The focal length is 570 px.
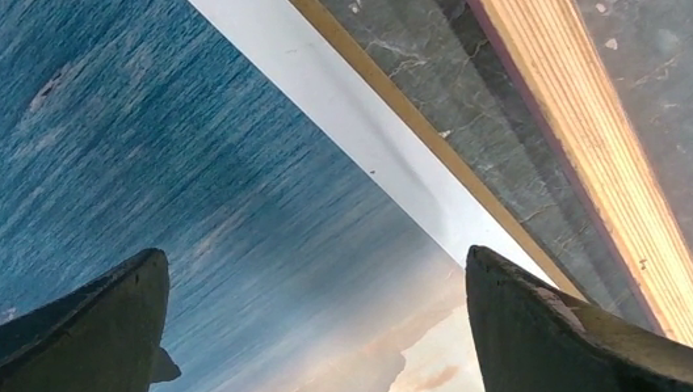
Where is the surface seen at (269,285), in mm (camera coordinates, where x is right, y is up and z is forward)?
(-23, -27, 170)

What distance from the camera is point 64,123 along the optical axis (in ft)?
0.455

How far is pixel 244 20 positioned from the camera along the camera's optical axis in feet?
0.428

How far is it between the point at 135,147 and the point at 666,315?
171 millimetres

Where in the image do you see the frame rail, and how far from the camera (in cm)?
[570, 95], 14.4 cm

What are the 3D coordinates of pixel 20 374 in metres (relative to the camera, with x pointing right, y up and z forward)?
(-0.044, -0.024, 0.074)

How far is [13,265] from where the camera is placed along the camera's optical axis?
0.158 meters

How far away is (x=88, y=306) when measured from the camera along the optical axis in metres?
0.099

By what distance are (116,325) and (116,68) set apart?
0.204 feet

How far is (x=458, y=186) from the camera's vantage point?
15.9 cm

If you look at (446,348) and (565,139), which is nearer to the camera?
(565,139)

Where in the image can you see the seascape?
[19,108]

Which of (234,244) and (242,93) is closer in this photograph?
(242,93)

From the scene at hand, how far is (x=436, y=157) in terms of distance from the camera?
0.154 m

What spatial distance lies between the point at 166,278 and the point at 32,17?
0.069 meters

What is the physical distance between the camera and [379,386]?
0.196 m

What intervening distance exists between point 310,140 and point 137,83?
45 millimetres

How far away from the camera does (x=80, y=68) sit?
0.435ft
